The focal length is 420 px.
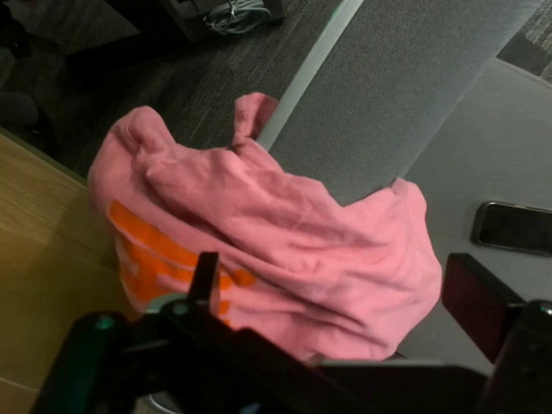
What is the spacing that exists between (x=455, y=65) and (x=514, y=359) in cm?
16.8

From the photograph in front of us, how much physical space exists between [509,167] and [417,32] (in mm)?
619

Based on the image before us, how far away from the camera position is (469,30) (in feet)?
0.688

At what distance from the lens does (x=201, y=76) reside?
122.2 cm

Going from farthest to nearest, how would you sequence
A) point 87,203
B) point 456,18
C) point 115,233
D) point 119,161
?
point 87,203
point 119,161
point 115,233
point 456,18

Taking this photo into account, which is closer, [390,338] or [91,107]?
[390,338]

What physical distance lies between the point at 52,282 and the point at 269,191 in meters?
0.399

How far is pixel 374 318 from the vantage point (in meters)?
0.235

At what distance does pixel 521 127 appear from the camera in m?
0.717

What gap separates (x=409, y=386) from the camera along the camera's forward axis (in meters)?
0.090

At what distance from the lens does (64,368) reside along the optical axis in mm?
88

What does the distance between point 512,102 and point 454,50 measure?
0.587 metres

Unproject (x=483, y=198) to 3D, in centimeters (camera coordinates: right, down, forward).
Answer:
(35.2, -1.4, 73.8)

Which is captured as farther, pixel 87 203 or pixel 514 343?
pixel 87 203

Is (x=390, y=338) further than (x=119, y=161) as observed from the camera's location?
No

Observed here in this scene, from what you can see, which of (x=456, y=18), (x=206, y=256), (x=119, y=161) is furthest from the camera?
(x=119, y=161)

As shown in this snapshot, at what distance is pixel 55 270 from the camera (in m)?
0.511

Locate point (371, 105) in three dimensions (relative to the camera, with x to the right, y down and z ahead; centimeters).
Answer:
(4.6, -4.9, 20.8)

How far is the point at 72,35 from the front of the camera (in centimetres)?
117.5

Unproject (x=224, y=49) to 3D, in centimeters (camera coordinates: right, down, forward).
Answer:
(-14.9, -45.4, 121.2)

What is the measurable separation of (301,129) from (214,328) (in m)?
0.129

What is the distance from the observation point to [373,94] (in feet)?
0.679

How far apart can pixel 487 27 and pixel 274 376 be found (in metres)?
0.206
